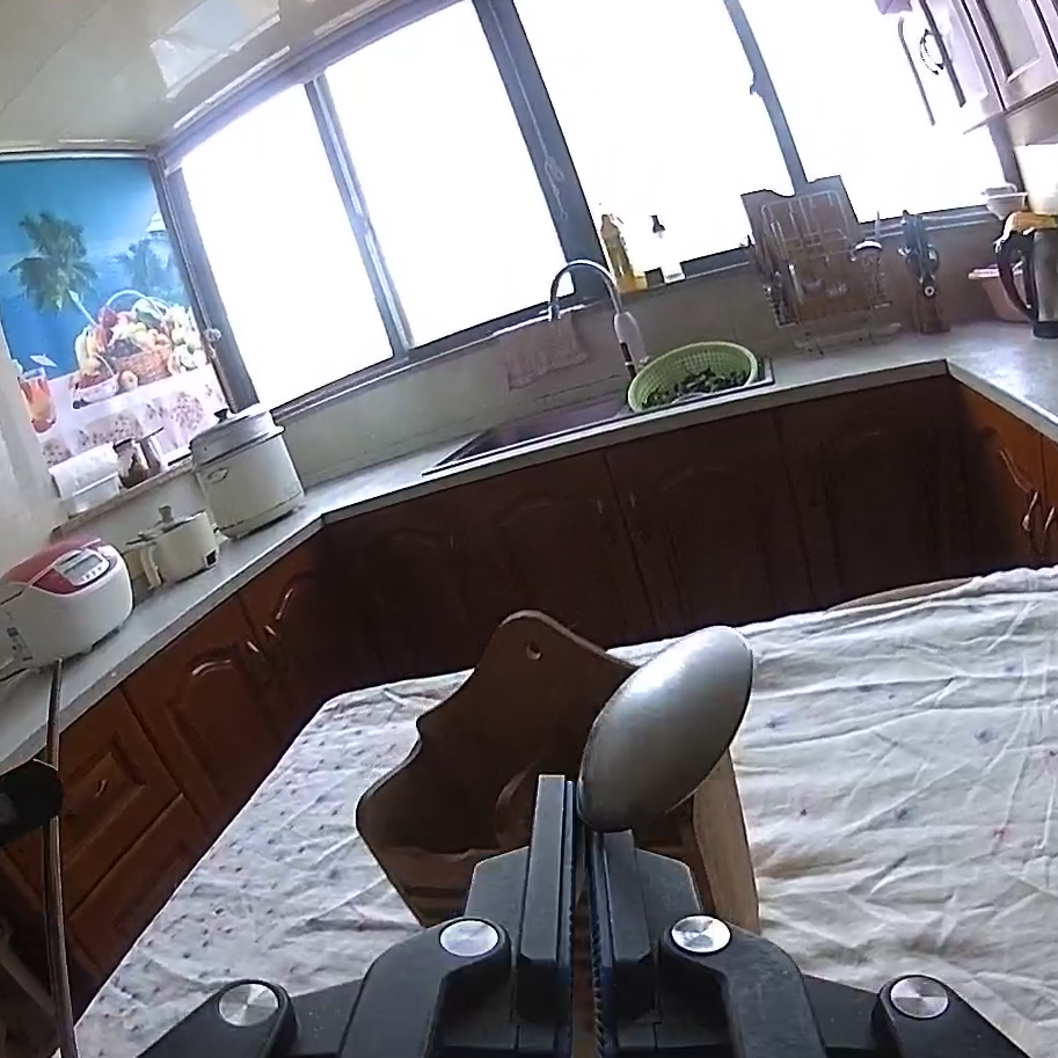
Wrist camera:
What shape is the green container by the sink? It is a round, shallow bowl shape.
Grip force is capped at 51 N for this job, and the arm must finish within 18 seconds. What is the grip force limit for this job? The grip force limit is 51 N.
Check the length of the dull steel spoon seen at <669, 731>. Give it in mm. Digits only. 38
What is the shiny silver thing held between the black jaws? It looks like a metal spoon, held with its bowl pointing up.
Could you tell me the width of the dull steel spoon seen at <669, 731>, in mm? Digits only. 19
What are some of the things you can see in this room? Spoon, wooden holder, tablecloth, rice cooker, faucet, green basket, cabinets, windows
